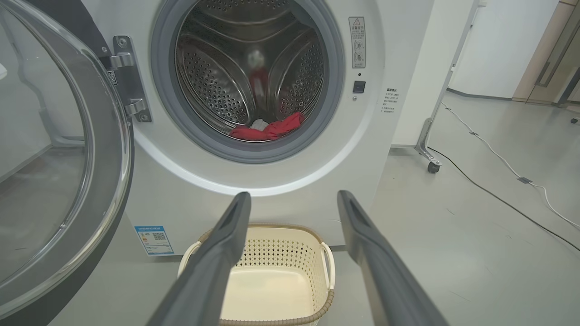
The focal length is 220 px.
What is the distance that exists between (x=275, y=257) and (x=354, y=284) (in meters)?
0.214

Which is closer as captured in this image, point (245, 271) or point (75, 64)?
point (75, 64)

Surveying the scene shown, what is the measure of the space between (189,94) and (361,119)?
0.319 meters

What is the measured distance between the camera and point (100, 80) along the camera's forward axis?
0.249m

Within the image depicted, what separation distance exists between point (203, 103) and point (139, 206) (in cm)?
26.3

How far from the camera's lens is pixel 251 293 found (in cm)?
49.1

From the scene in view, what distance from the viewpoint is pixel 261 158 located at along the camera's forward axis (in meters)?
0.461

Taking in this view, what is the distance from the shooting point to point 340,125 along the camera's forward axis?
43.2 centimetres

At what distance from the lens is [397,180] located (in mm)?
952

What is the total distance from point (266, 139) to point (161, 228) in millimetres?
312

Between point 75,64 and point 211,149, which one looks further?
point 211,149

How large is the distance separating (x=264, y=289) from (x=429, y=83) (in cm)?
101.8

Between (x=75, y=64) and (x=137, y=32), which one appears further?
(x=137, y=32)

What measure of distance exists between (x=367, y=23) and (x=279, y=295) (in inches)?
21.58

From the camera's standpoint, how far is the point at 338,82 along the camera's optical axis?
391mm

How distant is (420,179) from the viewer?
986 millimetres

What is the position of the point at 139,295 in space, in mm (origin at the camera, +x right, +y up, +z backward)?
(-304, -250, -437)

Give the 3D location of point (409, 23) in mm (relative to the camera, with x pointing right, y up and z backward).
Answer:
(183, 228, -328)

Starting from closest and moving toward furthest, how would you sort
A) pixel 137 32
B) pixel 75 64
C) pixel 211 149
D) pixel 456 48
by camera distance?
pixel 75 64
pixel 137 32
pixel 211 149
pixel 456 48

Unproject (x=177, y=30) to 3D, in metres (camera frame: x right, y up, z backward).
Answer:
(-0.168, 0.214, -0.324)

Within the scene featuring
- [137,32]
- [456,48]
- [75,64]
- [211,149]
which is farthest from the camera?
[456,48]

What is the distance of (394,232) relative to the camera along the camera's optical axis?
0.710 meters

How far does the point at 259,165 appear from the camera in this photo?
0.469 m
